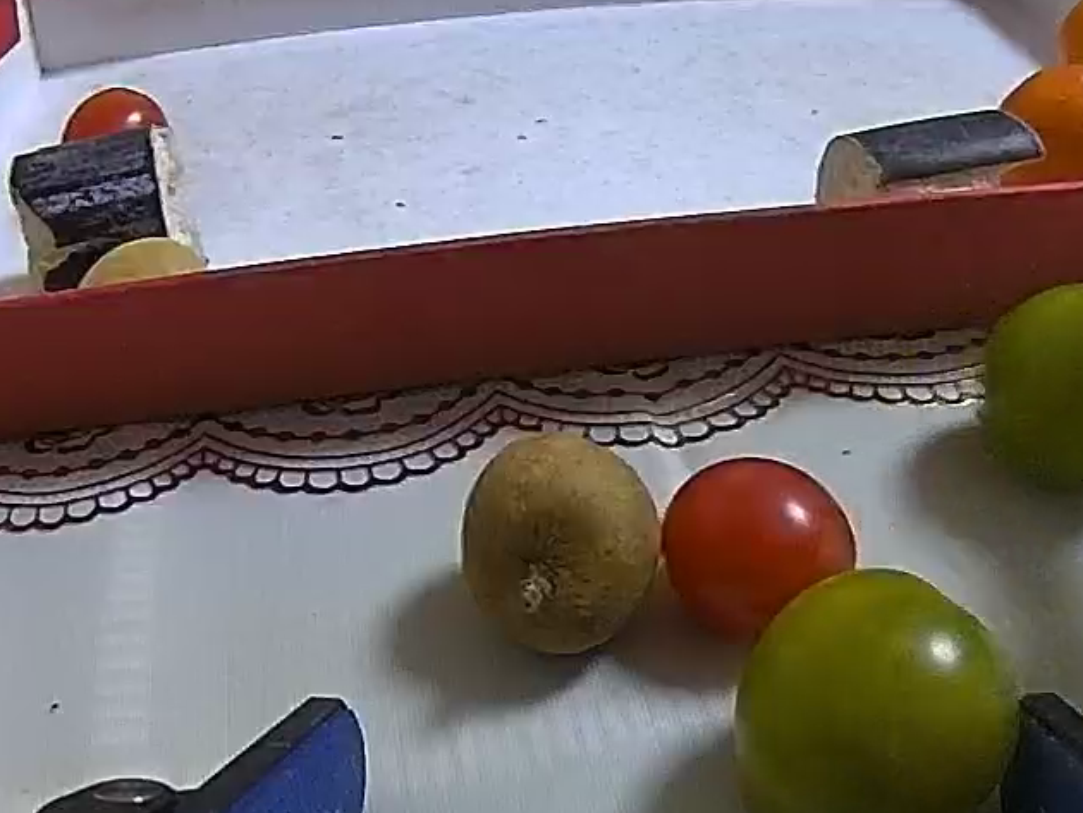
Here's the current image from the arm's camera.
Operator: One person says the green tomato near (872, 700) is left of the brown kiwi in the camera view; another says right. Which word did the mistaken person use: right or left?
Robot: left
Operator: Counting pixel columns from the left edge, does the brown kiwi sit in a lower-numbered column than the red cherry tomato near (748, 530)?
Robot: yes
